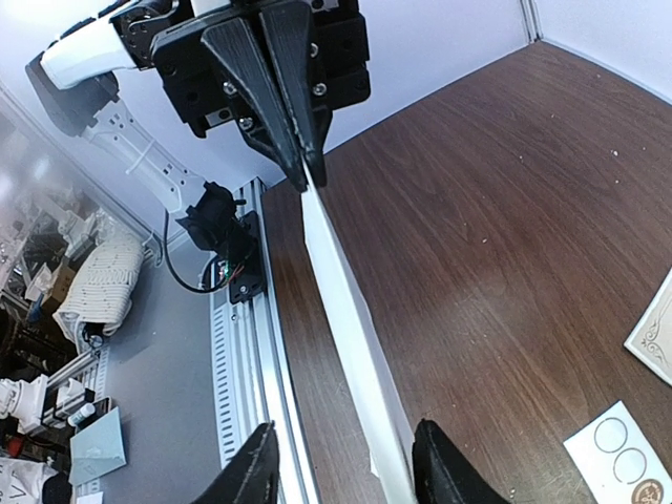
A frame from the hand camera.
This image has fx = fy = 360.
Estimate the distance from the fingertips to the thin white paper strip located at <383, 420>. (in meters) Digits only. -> 0.019
